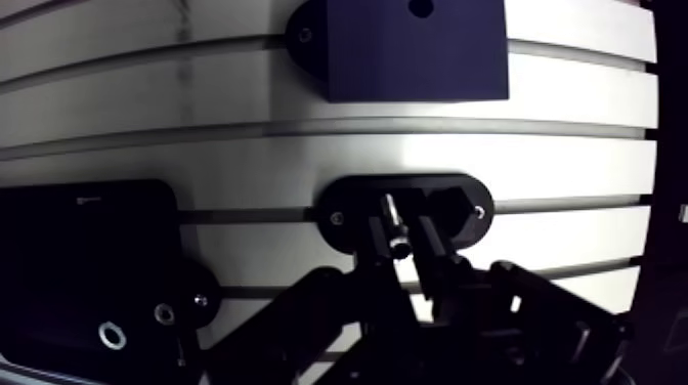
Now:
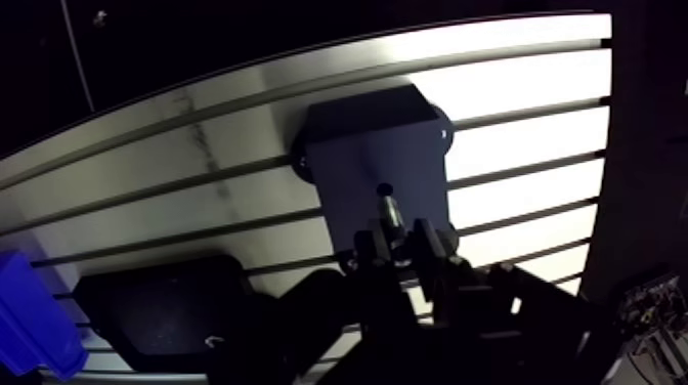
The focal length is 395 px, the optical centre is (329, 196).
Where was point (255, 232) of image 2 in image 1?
[210, 150]
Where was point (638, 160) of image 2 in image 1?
hidden
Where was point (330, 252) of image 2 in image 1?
[307, 203]
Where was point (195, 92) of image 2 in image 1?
out of view
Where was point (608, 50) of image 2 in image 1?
[652, 12]
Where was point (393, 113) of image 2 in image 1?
out of view
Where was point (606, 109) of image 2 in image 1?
[657, 78]
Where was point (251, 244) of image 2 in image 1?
[201, 169]
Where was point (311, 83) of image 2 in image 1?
out of view
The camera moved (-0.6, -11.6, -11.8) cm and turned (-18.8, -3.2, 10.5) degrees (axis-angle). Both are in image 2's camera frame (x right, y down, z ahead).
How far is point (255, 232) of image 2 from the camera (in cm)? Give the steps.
Same point in image 1: (210, 150)
Lens distortion: small
Without the rotation = (210, 150) rotated by (18.8, 3.2, -10.5) degrees = (205, 34)
Disparity in y = 34 - 232 = -198 px
Pixels from centre = 34 - 196 = -162 px
Depth = (focal length * move down - pixels from centre * move ahead) / disparity = (395 * (-11.6) - (-162) * (-11.8)) / (-198) = (-4582 - 1911.6) / (-198) = -6493.6 / (-198) = 32.8 cm
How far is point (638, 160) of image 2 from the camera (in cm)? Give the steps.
Same point in image 1: hidden, so can't triangulate
Depth: about 135.3 cm
